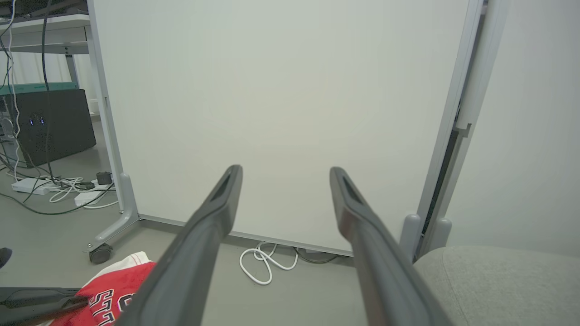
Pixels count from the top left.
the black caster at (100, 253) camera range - 27.4 in
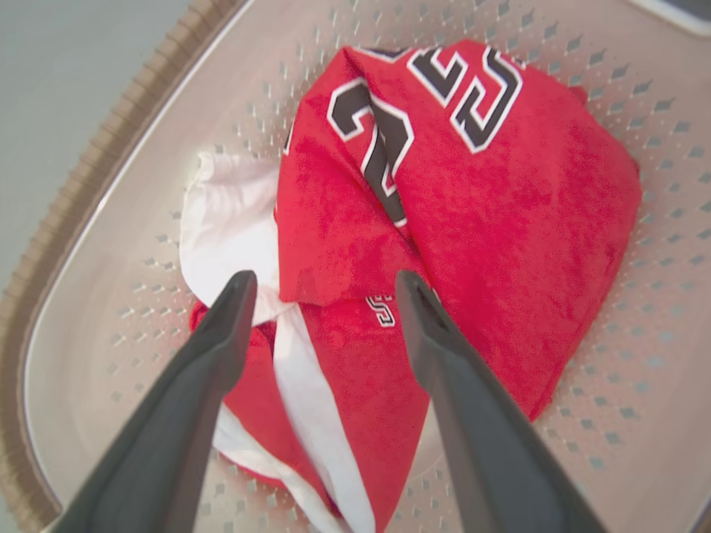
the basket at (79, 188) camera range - 5.1 in
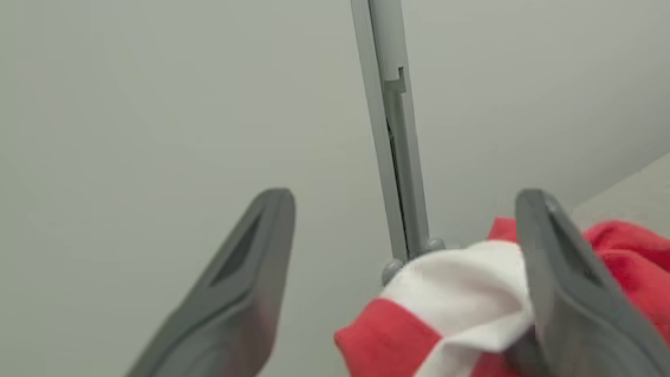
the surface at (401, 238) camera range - 31.8 in
